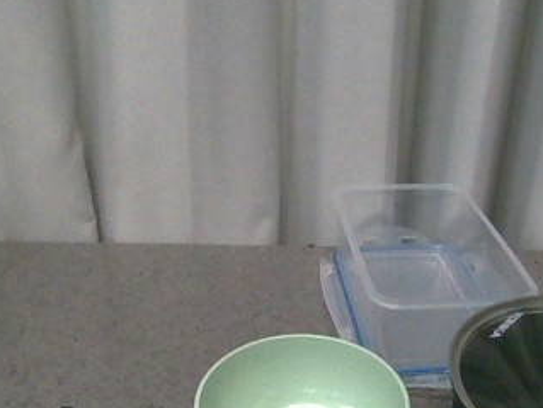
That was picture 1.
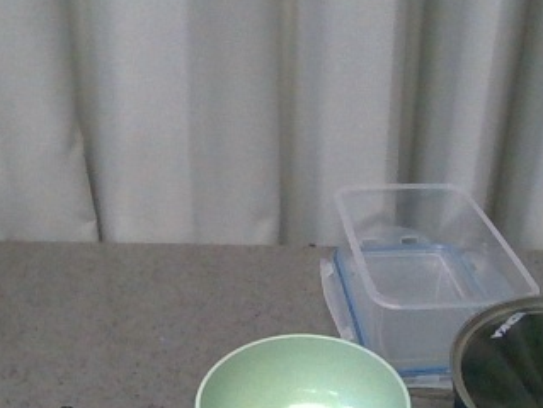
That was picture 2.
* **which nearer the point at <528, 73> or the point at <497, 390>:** point at <497, 390>
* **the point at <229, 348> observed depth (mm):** 554
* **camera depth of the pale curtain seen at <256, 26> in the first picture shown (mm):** 625
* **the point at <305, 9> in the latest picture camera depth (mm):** 629
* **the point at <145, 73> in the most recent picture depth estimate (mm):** 638
